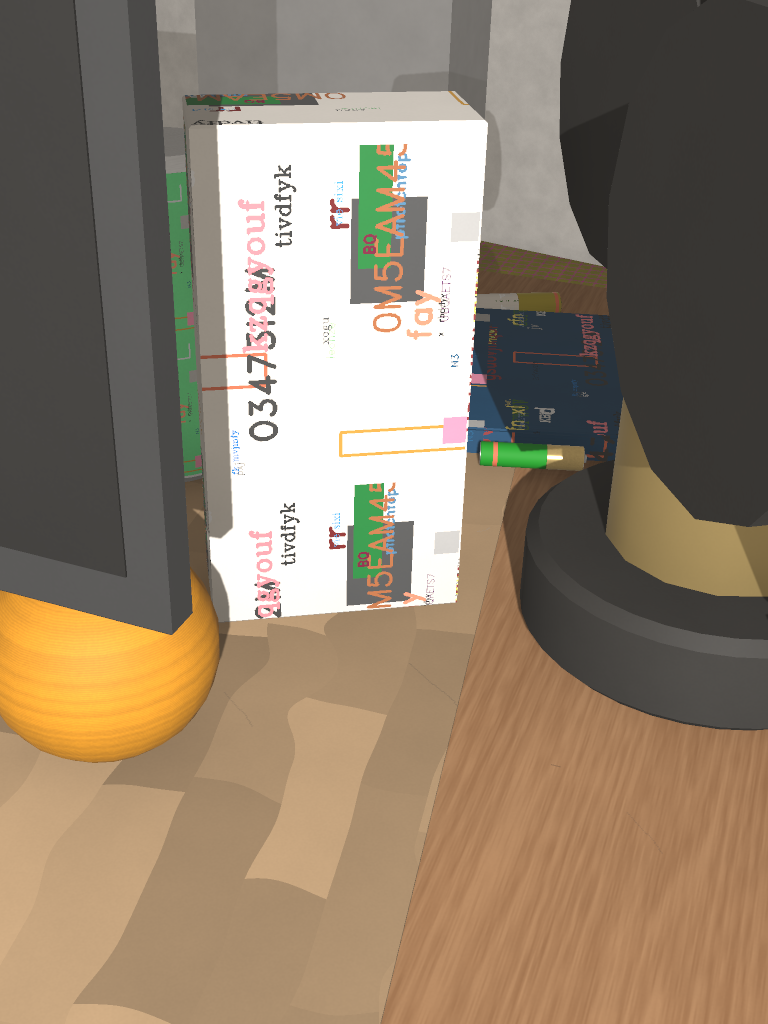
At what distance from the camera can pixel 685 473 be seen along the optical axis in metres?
0.258

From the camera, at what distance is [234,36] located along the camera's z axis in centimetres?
243.4

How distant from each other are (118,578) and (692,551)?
216mm

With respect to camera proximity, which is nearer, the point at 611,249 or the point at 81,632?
the point at 611,249

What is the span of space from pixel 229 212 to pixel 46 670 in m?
0.140

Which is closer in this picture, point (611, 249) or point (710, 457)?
point (710, 457)

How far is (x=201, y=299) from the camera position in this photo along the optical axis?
0.381 meters

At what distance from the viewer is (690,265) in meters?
0.248

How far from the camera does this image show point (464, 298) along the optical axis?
1.300 ft

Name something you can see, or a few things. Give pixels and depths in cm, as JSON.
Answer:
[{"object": "box", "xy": [333, 343], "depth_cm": 39.6}]

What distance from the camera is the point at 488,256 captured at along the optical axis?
3.645m

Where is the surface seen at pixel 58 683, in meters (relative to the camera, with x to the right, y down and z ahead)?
(-0.087, 0.046, 0.342)

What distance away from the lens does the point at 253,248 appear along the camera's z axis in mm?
376

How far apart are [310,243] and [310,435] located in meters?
0.064

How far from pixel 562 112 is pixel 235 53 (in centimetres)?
221.7

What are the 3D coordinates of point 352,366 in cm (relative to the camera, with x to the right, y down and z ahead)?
(-1.0, -4.6, 40.1)

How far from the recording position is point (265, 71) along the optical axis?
2447mm

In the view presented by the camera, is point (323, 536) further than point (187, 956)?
Yes
